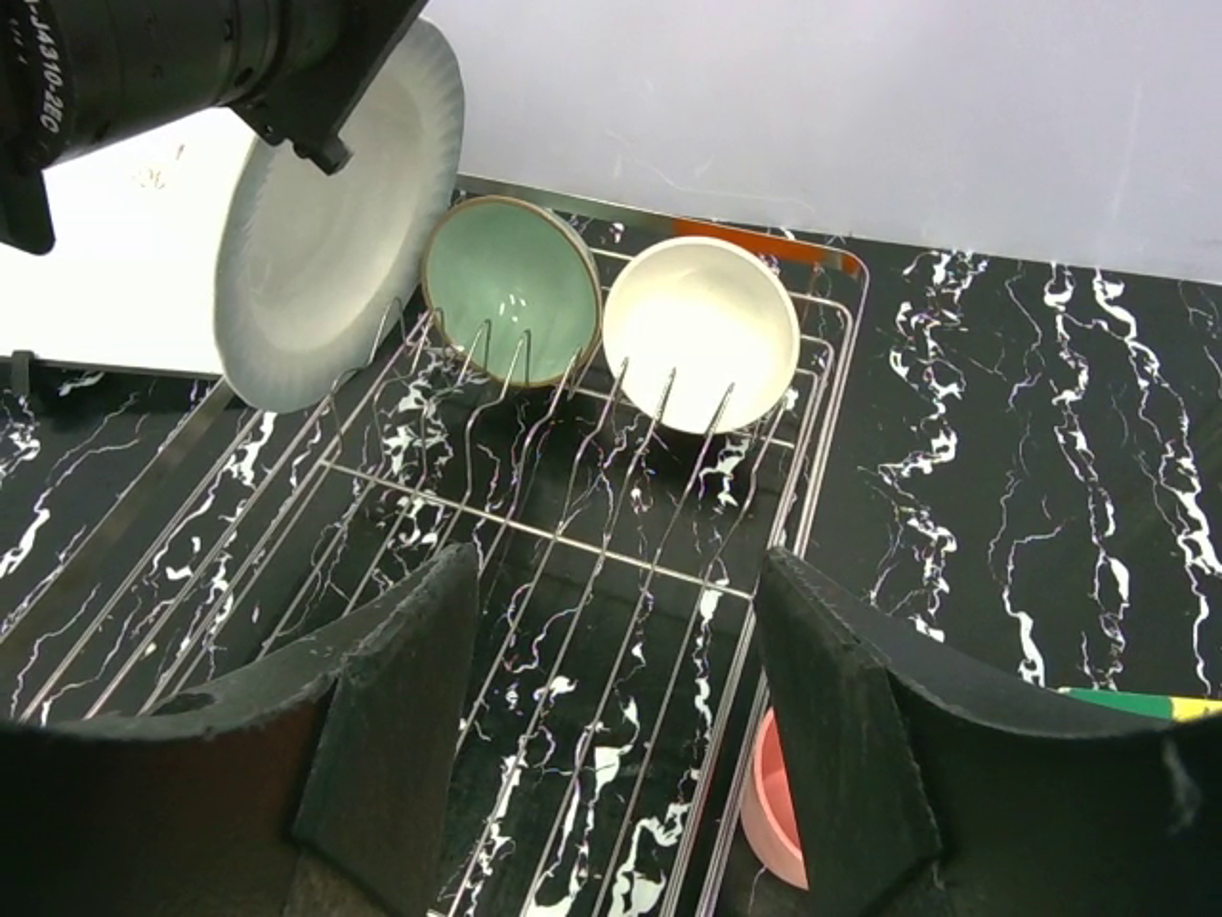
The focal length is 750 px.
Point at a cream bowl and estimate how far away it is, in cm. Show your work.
Location: (697, 314)
Endpoints: (604, 335), (799, 335)
Size in the image = 799 - 604 = 195 px
Physical size ≈ 11.3 cm
Depth = focal length * physical size / size in the image = 750 * 11.3 / 195 = 43.5 cm
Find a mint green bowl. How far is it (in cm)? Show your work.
Location: (510, 272)
Endpoints: (511, 199), (511, 384)
Size in the image = 384 - 199 = 185 px
Physical size ≈ 11.7 cm
Depth = focal length * physical size / size in the image = 750 * 11.7 / 185 = 47.4 cm
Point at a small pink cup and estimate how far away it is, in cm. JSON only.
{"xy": [770, 822], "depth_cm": 30.6}
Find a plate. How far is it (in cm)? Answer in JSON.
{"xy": [319, 253], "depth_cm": 39.0}
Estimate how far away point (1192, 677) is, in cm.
40.3
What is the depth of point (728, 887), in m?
0.35
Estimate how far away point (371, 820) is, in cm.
8.9
